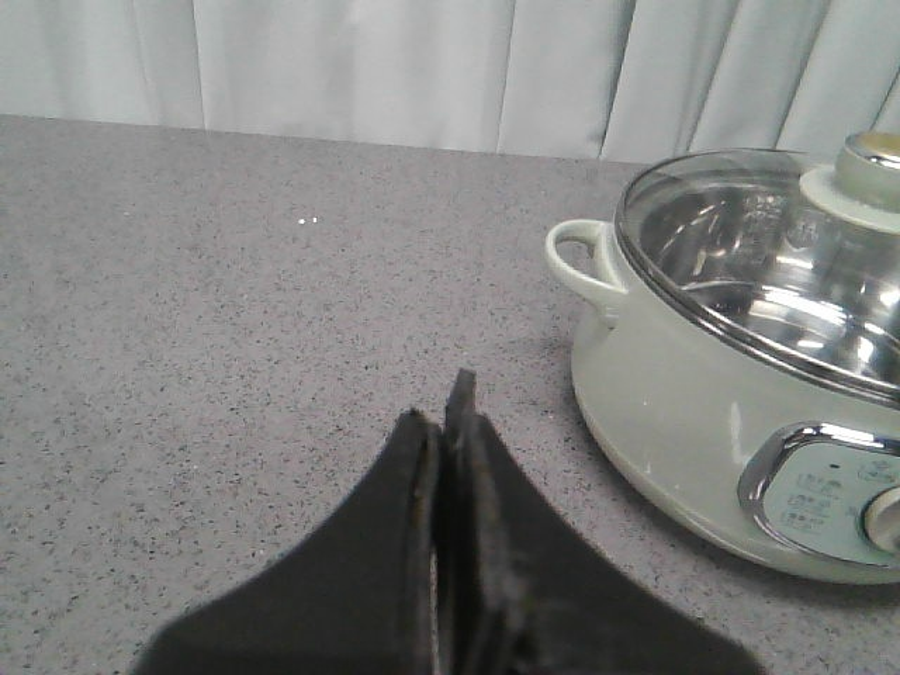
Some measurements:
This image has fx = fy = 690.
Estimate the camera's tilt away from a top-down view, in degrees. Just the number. 51
